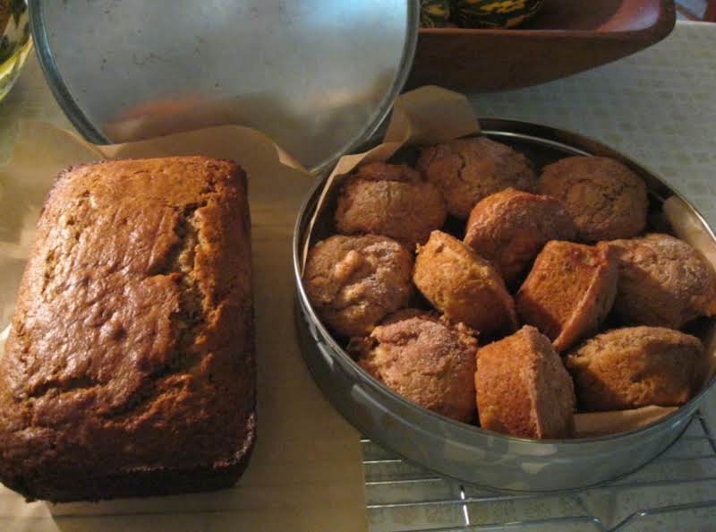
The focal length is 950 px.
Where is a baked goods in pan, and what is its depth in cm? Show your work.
Pixel: (635, 368)
Edge pixels: (573, 375), (700, 361)
Size in pixels = √((700 − 573)² + (375 − 361)²) = 128 px
Real size ≈ 7.0 cm
Distance = focal length × real size / size in pixels = 950 × 7.0 / 128 = 52.0 cm
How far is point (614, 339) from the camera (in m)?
0.53
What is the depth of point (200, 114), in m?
0.65
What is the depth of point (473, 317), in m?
0.54
